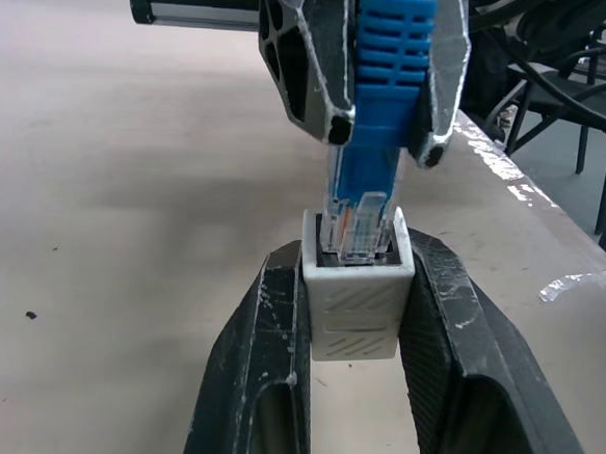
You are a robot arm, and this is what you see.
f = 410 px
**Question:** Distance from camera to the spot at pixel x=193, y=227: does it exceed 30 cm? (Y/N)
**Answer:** N.

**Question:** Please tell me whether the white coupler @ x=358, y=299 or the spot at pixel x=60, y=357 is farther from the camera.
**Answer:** The spot at pixel x=60, y=357.

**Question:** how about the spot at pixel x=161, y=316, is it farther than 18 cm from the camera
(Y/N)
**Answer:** N.

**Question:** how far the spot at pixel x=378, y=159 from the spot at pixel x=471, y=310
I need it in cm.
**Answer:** 2.9 cm.

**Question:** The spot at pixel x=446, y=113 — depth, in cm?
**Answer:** 6.2 cm.

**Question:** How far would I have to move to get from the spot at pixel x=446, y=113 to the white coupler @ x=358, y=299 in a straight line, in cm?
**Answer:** 3.7 cm.

